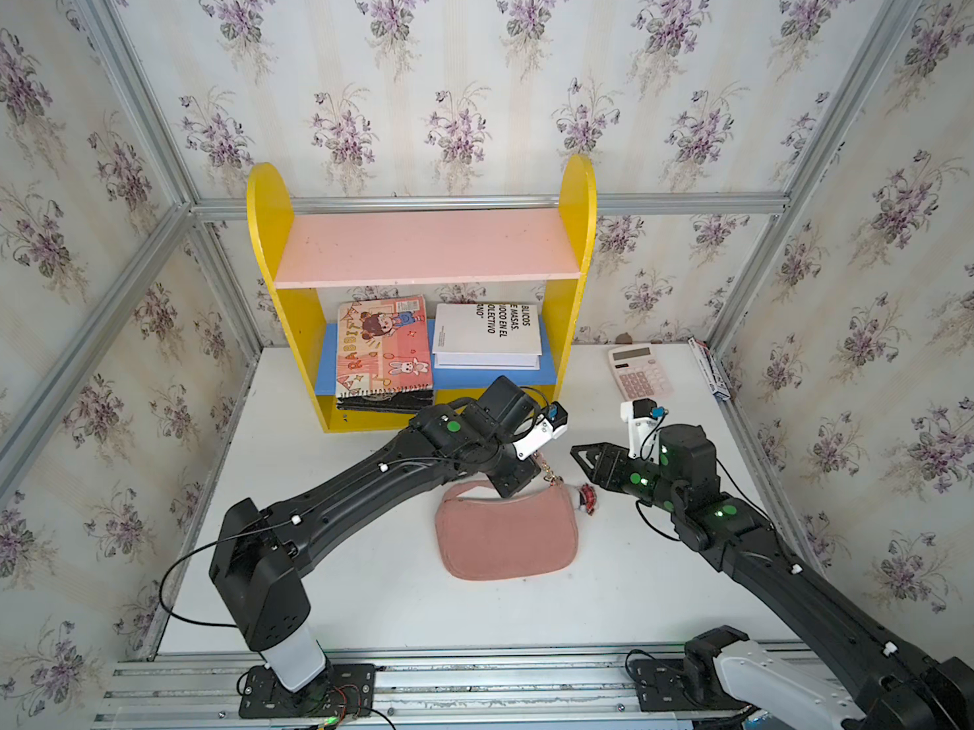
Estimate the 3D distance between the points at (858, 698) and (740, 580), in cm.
13.8
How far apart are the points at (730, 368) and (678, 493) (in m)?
0.755
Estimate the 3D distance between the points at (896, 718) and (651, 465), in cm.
35.4
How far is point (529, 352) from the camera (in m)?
0.974
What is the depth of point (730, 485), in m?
0.685
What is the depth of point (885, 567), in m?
0.793
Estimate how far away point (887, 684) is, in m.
0.409
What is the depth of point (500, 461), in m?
0.641
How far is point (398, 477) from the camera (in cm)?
49.7
